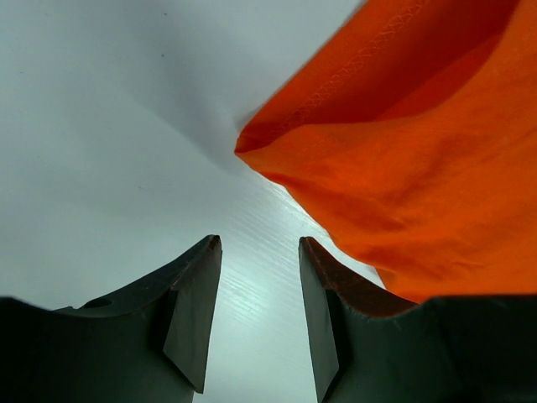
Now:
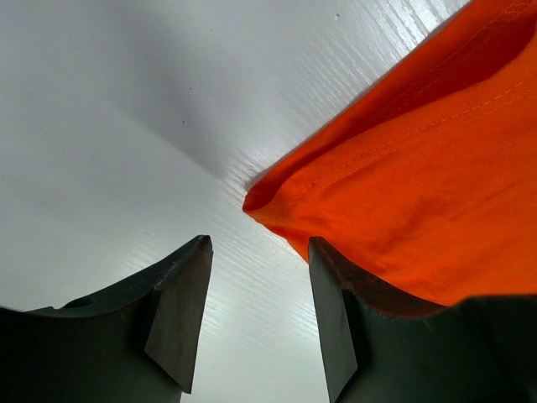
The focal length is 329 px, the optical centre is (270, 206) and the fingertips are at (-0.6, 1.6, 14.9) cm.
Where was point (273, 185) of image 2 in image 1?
[265, 127]
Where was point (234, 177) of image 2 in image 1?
[225, 117]
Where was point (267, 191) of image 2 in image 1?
[260, 134]
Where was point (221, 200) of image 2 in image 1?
[213, 145]
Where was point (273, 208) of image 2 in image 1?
[268, 153]
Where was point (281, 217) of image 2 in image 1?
[278, 164]
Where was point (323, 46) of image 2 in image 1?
out of view
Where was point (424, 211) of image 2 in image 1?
[448, 152]
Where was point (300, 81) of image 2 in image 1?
out of view
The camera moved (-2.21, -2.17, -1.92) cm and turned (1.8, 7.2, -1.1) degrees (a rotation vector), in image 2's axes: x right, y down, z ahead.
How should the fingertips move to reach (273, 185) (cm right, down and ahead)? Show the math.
In image 1: (265, 127)
Lens distortion: small
Corrected for the turn = (265, 127) rotated by (-1.8, -7.2, 1.1) degrees = (225, 137)
Disparity in x = 225 - 273 = -48 px
Pixels from centre = 225 - 270 = -45 px
Depth = (focal length * move right - pixels from centre * move ahead) / disparity = (329 * (-2.21) - (-45) * (-1.92)) / (-48) = (-727.09 - 86.4) / (-48) = -813.49 / (-48) = 16.9 cm
Right of the camera = (x - centre x) * depth / focal length = (273 - 270) * 16.9 / 329 = 0.2 cm
Down from the camera = (y - centre y) * depth / focal length = (185 - 206) * 16.9 / 329 = -1.1 cm
From the fingertips = (right, down, depth) - fingertips = (0.2, -1.1, 16.9) - (-0.6, 1.6, 14.9) = (0.8, -2.7, 2.0) cm
Between the fingers? no
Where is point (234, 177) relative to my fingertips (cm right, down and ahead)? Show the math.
In image 1: (225, 117)
Lens distortion: small
Corrected for the turn = (225, 117) rotated by (-1.8, -7.2, 1.1) degrees = (184, 125)
Disparity in y = 125 - 177 = -52 px
Pixels from centre = 125 - 206 = -81 px
Depth = (focal length * move down - pixels from centre * move ahead) / disparity = (329 * (-2.17) - (-81) * (-1.92)) / (-52) = (-713.93 - 155.52) / (-52) = -869.45 / (-52) = 16.7 cm
Right of the camera = (x - centre x) * depth / focal length = (234 - 270) * 16.7 / 329 = -1.8 cm
Down from the camera = (y - centre y) * depth / focal length = (177 - 206) * 16.7 / 329 = -1.5 cm
From the fingertips = (right, down, depth) - fingertips = (-1.8, -1.5, 16.7) - (-0.6, 1.6, 14.9) = (-1.2, -3.1, 1.8) cm
Between the fingers? no
